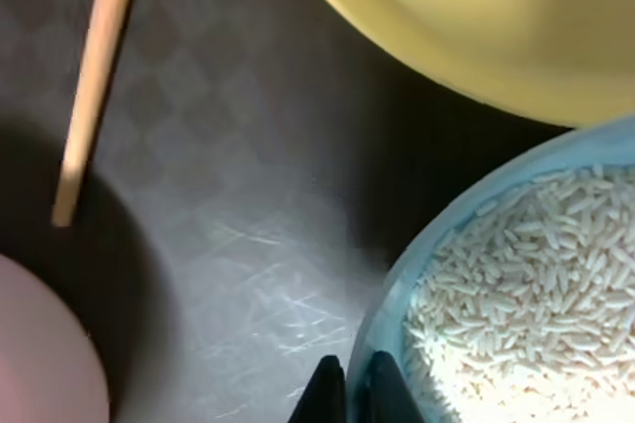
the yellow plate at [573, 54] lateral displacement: 5 centimeters right.
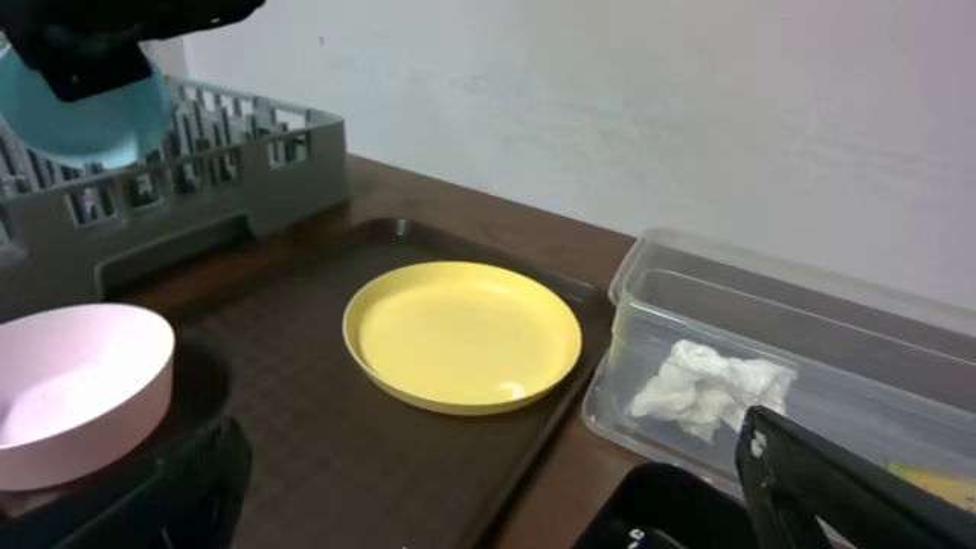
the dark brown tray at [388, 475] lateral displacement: 6 centimeters left.
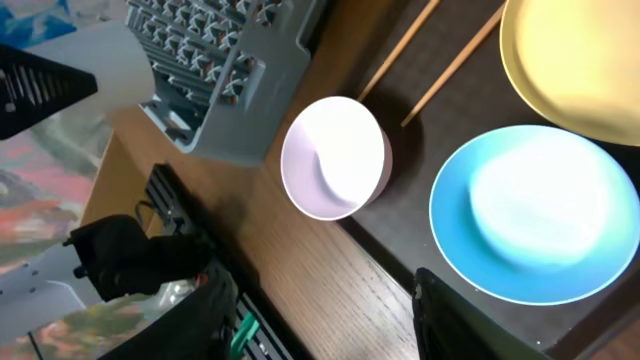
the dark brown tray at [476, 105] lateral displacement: 14 centimeters right.
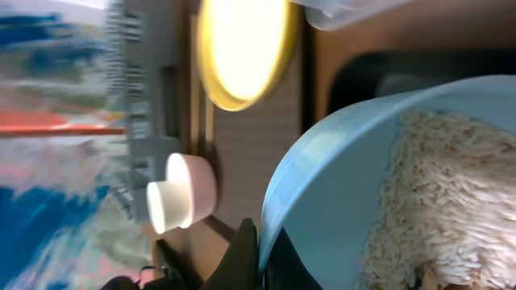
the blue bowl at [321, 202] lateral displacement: 3 centimeters right.
